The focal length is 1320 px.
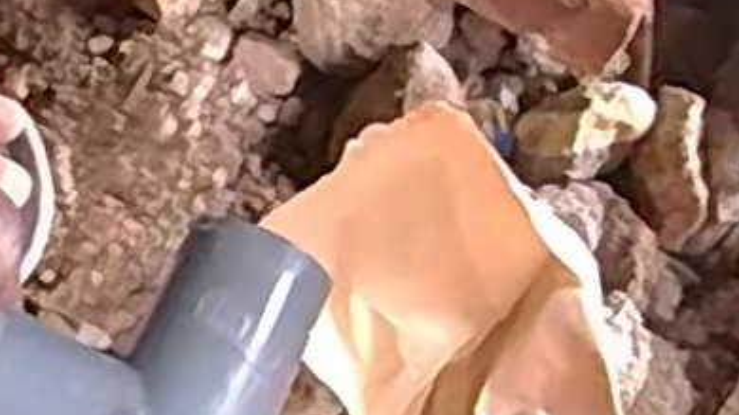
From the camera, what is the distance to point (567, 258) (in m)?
0.421

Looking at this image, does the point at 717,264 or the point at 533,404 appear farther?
the point at 717,264

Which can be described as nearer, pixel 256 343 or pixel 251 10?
pixel 256 343

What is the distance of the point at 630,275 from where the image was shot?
46.3cm

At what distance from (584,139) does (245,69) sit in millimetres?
128

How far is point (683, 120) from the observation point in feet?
1.553

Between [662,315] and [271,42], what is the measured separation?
17.7cm

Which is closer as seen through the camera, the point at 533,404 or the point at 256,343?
the point at 256,343

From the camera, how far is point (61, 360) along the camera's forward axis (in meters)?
0.245

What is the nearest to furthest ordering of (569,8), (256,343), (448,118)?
1. (256,343)
2. (448,118)
3. (569,8)

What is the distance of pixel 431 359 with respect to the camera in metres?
0.433

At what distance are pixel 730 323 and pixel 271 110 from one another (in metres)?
0.184

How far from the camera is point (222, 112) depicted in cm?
47.8

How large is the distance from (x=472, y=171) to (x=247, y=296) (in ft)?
0.571

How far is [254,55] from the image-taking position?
491 mm

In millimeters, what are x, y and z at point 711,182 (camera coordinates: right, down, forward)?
(124, -9, 475)

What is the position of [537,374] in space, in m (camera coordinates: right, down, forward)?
(0.053, 0.052, 0.417)

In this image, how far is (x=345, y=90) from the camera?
19.22 inches

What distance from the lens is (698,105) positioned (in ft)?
1.555

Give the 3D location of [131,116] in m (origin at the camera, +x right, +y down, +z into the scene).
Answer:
(-0.085, -0.033, 0.475)

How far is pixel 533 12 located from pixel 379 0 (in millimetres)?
56

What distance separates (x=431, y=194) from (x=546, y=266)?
44 mm

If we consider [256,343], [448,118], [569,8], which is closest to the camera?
[256,343]
